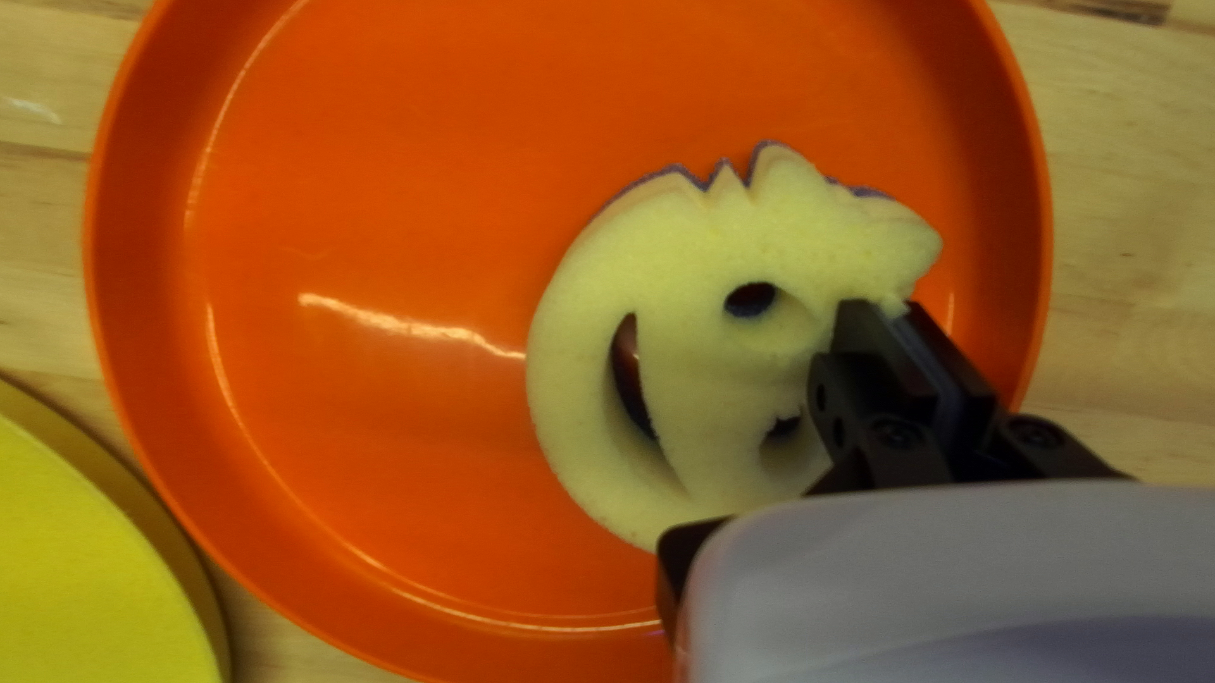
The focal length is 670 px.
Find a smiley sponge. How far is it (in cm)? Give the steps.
Position in the image: (710, 379)
Edge pixels: (609, 529), (801, 155)
Span in the image = √((801 − 609)² + (529 − 155)²) = 420 px
Real span ≈ 10.6 cm
Depth = focal length × real span ÷ span in the image = 670 × 10.6 ÷ 420 = 16.9 cm
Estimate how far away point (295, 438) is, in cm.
21.3
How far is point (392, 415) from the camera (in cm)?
21.0
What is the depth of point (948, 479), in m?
0.100
